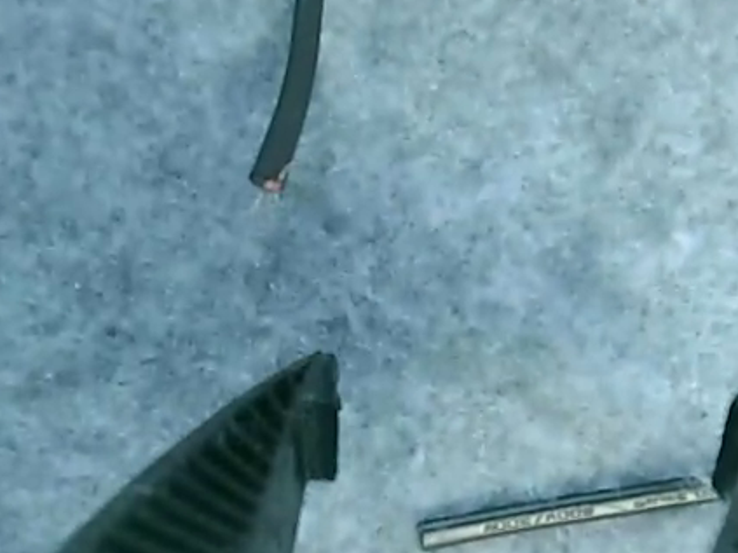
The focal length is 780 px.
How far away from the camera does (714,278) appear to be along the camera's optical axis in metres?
0.152

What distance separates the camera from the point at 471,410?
14.8 cm

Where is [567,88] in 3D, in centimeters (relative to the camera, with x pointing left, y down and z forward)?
(-3.9, -3.7, 15.2)

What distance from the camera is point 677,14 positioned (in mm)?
154

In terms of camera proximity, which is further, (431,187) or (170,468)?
(431,187)

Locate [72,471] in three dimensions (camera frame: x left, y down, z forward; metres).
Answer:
(0.053, 0.035, 0.146)

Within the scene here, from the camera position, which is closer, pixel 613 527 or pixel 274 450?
pixel 274 450

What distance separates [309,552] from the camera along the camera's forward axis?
146mm

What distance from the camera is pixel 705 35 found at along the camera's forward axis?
15.4 centimetres

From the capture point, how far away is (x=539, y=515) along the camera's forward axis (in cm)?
14.8

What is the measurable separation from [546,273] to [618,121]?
34 millimetres

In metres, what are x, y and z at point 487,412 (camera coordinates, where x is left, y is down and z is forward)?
(-0.022, 0.025, 0.149)

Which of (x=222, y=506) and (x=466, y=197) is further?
(x=466, y=197)

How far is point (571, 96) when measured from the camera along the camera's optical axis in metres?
0.152

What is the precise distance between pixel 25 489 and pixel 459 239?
90 millimetres

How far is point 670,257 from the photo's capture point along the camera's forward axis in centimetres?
15.1

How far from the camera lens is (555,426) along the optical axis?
149 millimetres

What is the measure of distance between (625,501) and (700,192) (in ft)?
0.200

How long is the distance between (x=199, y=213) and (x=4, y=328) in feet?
0.132

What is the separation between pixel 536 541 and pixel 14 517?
0.094 m

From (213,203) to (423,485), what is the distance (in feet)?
0.215
